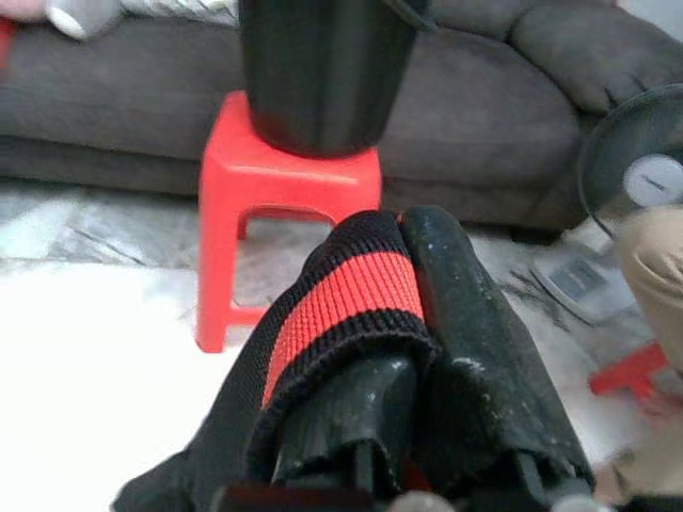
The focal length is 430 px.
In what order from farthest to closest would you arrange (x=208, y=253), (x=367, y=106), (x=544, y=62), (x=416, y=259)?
(x=544, y=62)
(x=208, y=253)
(x=367, y=106)
(x=416, y=259)

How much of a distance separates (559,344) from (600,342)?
0.111 meters

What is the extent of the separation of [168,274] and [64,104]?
403 mm

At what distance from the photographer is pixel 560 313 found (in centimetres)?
109.1

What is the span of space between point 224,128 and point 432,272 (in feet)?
2.182

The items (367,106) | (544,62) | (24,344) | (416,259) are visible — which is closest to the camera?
(416,259)

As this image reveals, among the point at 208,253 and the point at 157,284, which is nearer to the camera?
the point at 208,253

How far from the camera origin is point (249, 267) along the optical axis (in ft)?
3.437

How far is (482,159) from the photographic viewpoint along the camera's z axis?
0.957m

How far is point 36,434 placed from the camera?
0.736 meters

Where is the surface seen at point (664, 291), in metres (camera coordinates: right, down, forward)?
(0.462, 0.057, 0.616)

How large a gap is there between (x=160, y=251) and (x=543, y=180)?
3.053 ft

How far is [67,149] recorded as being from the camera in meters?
0.953

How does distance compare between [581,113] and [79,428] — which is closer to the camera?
[79,428]

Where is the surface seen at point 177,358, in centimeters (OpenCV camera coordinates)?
(-32.4, 21.2, 85.8)

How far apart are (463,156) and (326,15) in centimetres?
56.2

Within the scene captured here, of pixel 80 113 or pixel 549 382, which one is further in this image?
pixel 80 113

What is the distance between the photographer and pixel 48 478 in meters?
0.696

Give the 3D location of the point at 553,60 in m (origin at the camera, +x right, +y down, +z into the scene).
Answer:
(0.513, -0.464, 1.040)

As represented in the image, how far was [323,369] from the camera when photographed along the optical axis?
7.5 centimetres

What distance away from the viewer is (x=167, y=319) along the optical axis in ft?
2.996

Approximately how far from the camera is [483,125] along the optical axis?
35.82 inches

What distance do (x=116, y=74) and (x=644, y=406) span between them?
129.1cm
